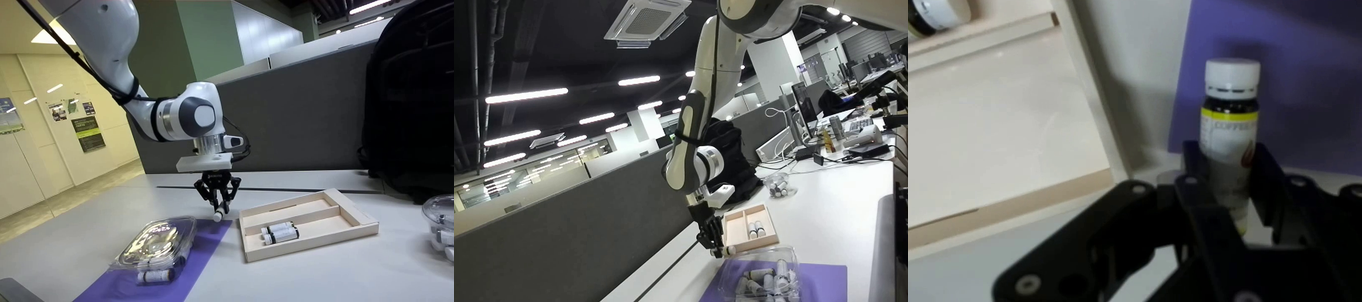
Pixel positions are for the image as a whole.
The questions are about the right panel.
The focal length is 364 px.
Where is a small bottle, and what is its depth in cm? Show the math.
Position in the image: (1232, 130)
Endpoints: (1198, 143), (1254, 148)
Size in pixels = √((1254 - 1198)² + (148 - 143)²) = 56 px
Physical size ≈ 2.3 cm
Distance from the camera = focal length × physical size / size in pixels = 364 × 2.3 / 56 = 14.9 cm
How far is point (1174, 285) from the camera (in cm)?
8.4
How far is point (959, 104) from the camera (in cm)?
18.5
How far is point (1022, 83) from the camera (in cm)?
18.4
